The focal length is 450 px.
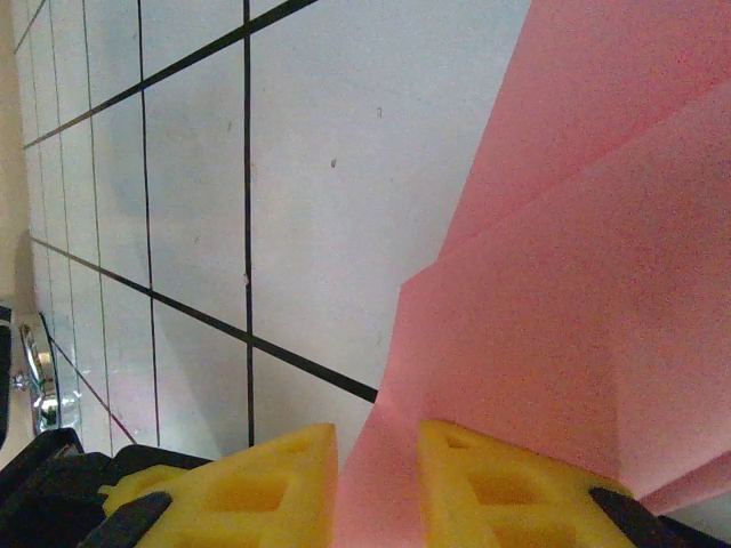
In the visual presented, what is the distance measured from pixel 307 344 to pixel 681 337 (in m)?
0.09

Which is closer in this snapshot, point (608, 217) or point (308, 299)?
point (608, 217)

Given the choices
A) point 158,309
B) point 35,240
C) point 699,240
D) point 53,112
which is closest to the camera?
point 699,240

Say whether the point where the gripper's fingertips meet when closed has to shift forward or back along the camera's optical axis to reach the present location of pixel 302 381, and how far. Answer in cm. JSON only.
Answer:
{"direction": "forward", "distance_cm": 4.1}

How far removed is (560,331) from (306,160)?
3.23 inches

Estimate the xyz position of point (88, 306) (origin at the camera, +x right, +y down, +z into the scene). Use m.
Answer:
(-0.206, 0.021, 0.334)

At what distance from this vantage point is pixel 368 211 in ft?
0.35

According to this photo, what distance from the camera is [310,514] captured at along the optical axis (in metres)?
0.06

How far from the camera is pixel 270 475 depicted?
70mm

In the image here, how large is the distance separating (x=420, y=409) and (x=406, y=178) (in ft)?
0.16

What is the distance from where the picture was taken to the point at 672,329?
5.8 cm

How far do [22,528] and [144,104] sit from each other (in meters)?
0.17

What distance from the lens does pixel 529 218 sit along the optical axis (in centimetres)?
7.1

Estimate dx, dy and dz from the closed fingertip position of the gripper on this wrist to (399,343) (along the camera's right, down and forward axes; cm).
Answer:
(0.5, -2.1, 0.3)

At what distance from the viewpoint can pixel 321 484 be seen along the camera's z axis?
0.236 ft

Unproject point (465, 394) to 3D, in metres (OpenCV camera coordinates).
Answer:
(0.018, 0.021, 0.082)

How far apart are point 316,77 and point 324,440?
3.51 inches

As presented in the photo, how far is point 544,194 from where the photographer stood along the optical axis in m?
0.07

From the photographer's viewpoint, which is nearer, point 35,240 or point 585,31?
point 585,31

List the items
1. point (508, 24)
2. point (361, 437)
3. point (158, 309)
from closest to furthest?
1. point (508, 24)
2. point (361, 437)
3. point (158, 309)

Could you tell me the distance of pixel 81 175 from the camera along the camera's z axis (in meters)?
0.32

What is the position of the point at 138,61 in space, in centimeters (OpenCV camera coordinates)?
(-10.8, -10.4, 21.3)

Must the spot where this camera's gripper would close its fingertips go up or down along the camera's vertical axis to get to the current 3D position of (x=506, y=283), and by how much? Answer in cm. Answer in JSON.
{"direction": "up", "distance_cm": 3.4}

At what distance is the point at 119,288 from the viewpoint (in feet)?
0.88

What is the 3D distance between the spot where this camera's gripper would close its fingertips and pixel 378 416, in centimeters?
0.9

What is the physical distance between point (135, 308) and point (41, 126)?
280mm

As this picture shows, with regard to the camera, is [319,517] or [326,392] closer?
[319,517]
